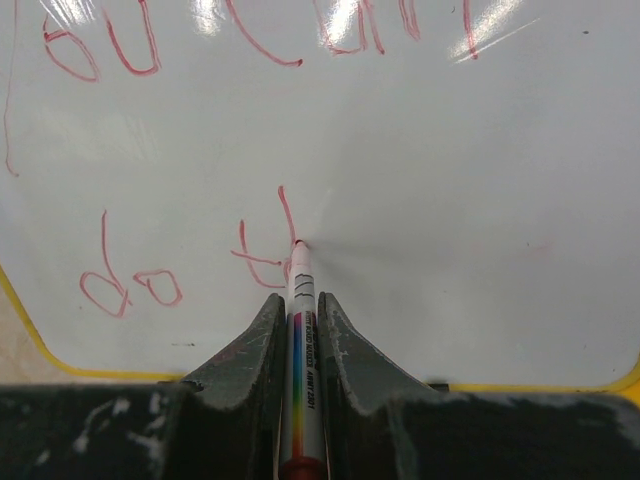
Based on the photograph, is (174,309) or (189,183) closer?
(189,183)

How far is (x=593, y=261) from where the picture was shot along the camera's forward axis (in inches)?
7.27

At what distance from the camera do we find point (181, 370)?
0.870ft

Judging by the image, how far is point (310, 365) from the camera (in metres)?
0.11

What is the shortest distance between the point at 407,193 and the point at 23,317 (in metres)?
0.25

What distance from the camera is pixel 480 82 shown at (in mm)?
159

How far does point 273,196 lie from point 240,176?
0.68 inches

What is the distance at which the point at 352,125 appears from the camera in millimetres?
175

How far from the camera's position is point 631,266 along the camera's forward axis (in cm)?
18.3

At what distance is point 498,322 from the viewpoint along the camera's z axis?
208 mm

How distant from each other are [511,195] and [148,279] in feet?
0.61

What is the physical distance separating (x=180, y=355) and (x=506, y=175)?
0.20m

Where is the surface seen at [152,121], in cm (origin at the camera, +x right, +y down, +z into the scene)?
(-7.4, -5.2, 18.9)

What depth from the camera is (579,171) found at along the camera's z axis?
0.17m

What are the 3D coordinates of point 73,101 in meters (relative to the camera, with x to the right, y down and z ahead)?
(-0.109, -0.061, 0.190)

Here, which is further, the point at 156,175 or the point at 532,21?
the point at 156,175

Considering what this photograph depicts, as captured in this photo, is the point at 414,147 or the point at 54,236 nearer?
the point at 414,147
